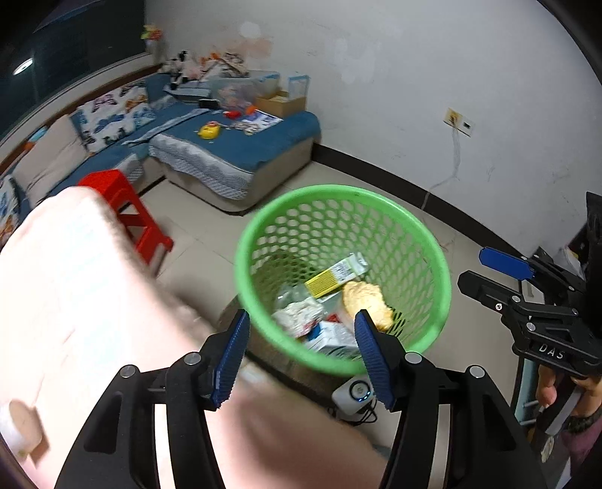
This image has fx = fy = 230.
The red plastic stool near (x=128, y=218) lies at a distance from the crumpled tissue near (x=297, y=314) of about 101.2 cm.
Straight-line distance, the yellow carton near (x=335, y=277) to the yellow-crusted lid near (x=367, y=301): 6.9 cm.
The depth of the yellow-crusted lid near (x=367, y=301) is 37.7 cm.
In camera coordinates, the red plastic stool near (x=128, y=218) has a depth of 87.8 cm.
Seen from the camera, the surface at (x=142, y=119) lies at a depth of 119.9 cm.
